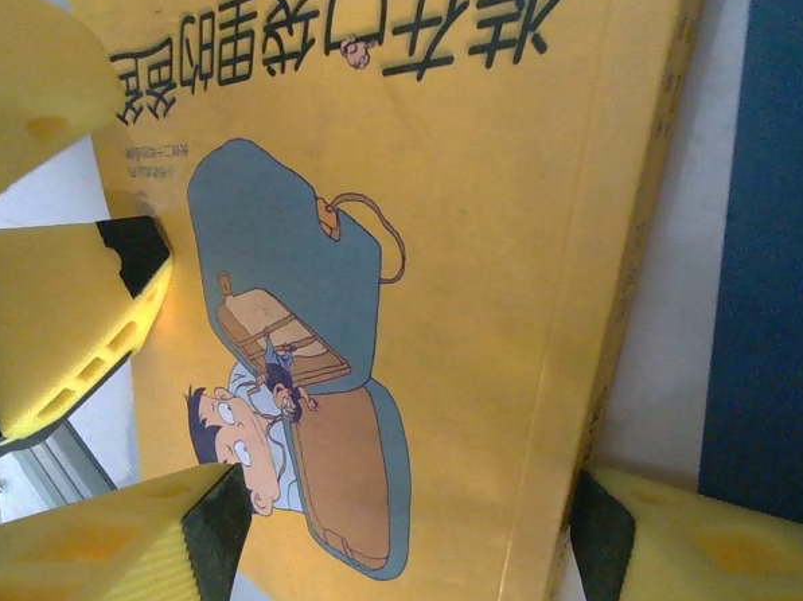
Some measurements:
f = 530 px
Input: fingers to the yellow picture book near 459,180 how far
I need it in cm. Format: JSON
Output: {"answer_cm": 5.5}
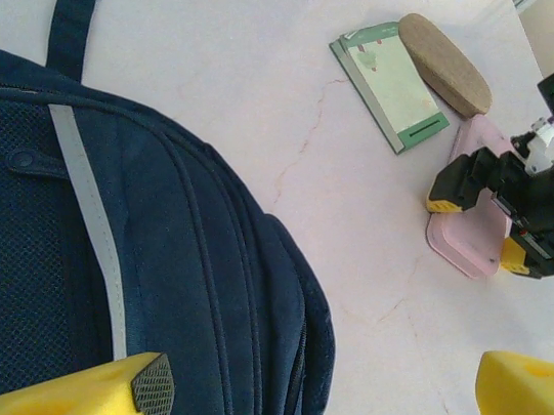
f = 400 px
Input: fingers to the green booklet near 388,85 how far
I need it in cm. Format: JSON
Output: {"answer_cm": 41.2}
